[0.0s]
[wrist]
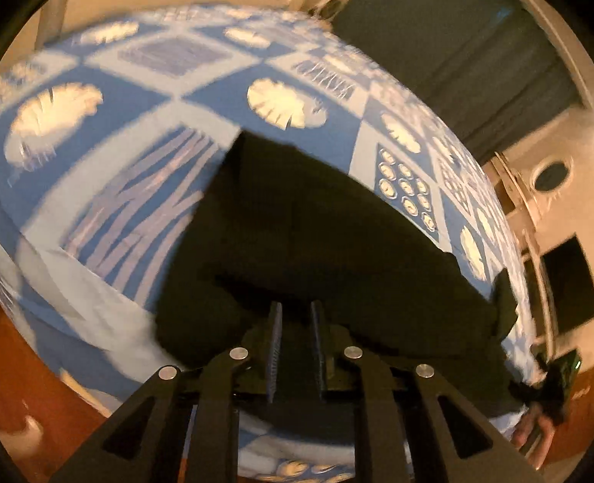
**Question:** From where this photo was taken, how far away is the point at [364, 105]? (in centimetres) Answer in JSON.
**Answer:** {"estimate_cm": 46.0}

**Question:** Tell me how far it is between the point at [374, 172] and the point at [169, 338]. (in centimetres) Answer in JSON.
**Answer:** {"estimate_cm": 31.6}

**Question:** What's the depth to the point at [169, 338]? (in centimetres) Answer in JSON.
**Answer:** {"estimate_cm": 11.2}

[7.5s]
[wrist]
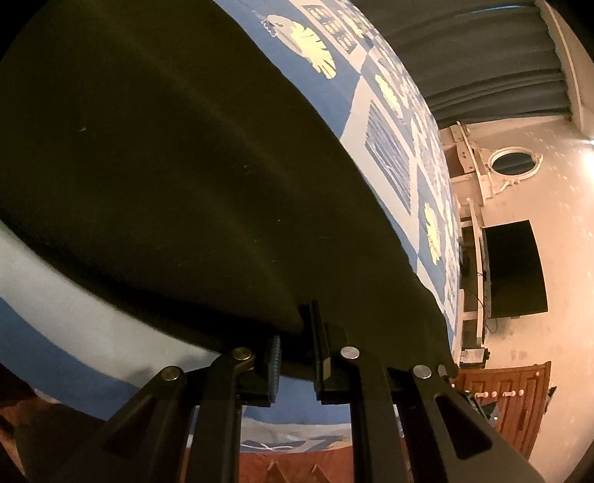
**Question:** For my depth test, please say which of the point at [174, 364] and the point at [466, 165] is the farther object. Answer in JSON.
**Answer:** {"estimate": "point at [466, 165]"}

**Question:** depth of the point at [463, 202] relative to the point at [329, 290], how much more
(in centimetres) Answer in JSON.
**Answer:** {"estimate_cm": 167.6}

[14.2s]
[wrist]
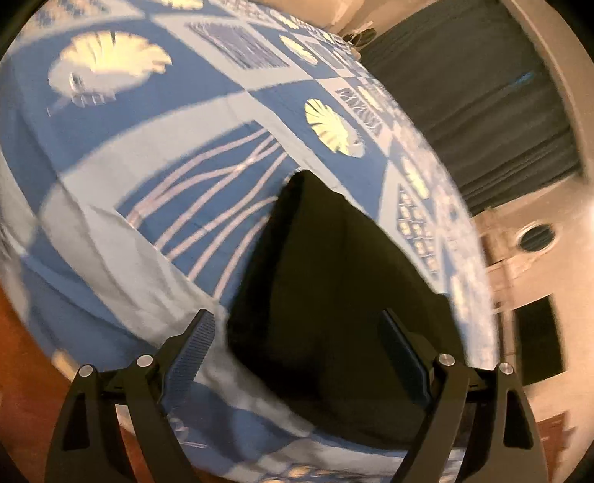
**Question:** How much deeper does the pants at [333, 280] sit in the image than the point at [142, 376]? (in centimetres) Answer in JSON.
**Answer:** {"estimate_cm": 8.8}

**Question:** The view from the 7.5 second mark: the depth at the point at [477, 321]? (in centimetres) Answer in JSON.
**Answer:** {"estimate_cm": 115.1}

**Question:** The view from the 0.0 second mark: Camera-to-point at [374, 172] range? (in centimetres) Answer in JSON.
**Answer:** {"estimate_cm": 31.6}

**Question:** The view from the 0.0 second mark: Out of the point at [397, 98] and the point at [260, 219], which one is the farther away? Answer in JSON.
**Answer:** {"estimate": "point at [397, 98]"}

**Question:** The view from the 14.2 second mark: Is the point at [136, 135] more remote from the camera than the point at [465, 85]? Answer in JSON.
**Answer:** {"estimate": false}

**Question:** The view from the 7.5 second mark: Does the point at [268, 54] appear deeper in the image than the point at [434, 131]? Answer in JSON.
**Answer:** {"estimate": false}

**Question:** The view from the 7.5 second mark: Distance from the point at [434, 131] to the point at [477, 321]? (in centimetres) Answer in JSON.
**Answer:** {"estimate_cm": 121.7}

